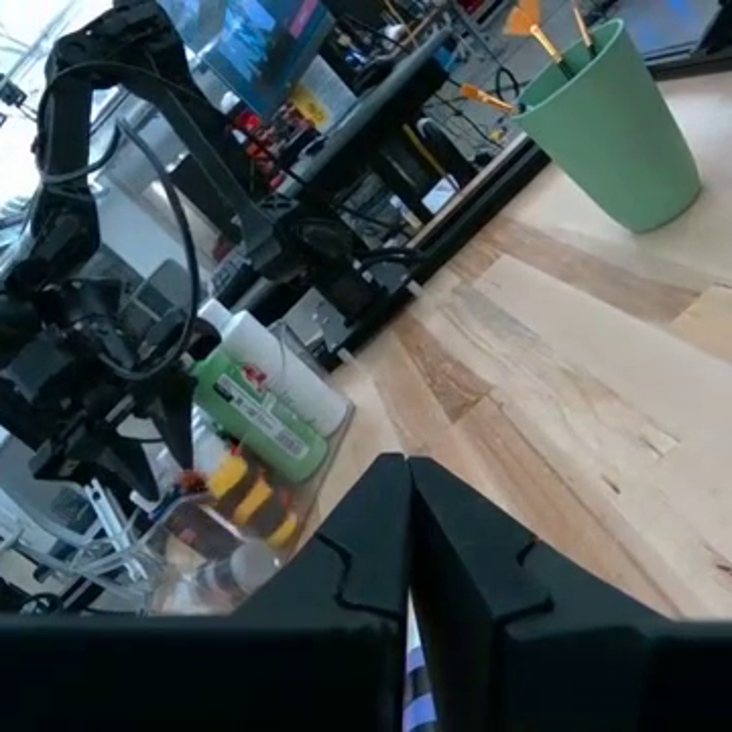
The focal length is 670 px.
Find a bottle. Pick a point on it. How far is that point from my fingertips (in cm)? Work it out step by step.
Where the fingertips would meet: pixel (413, 483), depth ≈ 10.9 cm
Bottle: pixel (245, 407), depth ≈ 57.2 cm
Forward = object depth − fingertip depth = 57.2 − 10.9 = 46.3 cm
Right of the fingertips ≈ -10.0 cm
Down from the fingertips ≈ 1.3 cm
Straight-line distance = √(forward² + right² + down²) = √(46.3² + (-10.0)² + 1.3²) = 47.4 cm
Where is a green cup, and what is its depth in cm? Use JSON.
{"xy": [596, 118], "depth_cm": 40.8}
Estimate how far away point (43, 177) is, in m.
0.565
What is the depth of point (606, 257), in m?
0.483
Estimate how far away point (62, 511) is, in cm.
310.5
